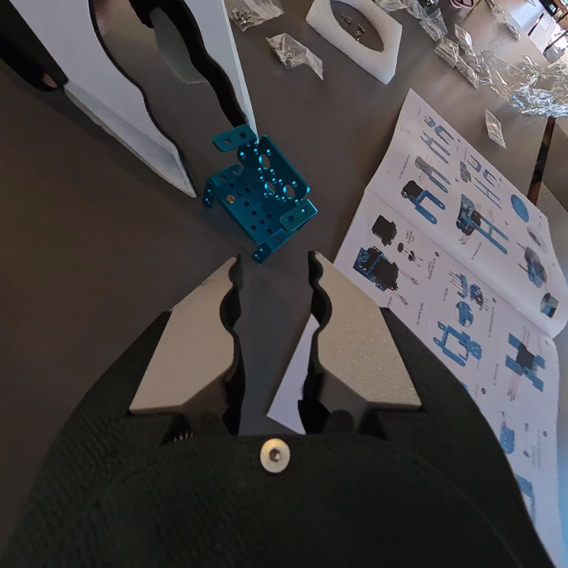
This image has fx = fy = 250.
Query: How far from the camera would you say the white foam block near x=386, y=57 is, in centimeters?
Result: Estimated at 29.7 cm.
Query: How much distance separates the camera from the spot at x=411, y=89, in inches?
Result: It's about 12.9 in away.
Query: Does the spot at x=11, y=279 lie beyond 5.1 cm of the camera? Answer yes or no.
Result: Yes
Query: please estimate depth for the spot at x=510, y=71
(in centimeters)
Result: I'd say 46.4 cm.
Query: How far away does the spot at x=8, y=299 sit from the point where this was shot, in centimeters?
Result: Roughly 11.7 cm from the viewpoint.
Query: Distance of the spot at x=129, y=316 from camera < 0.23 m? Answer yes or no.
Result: Yes
